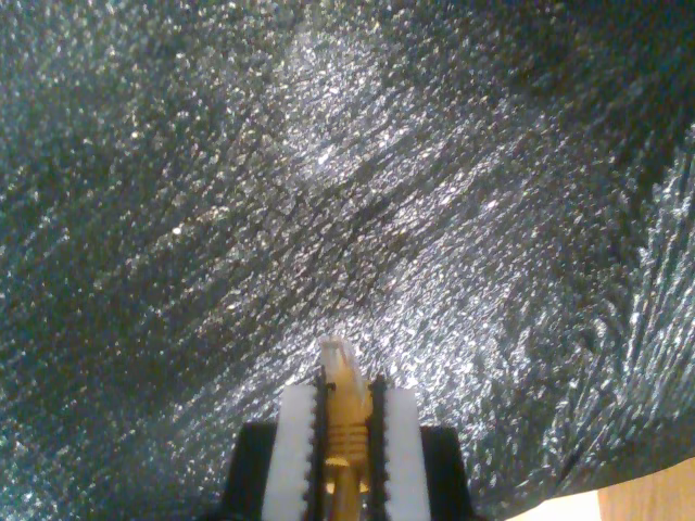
By my estimate, the spot at pixel (118, 409) is 282 mm from the camera.
Along the camera's viewing axis, the spot at pixel (240, 413) is 289 mm out.
From the viewpoint of this photo, the spot at pixel (175, 466) is 291 mm away.
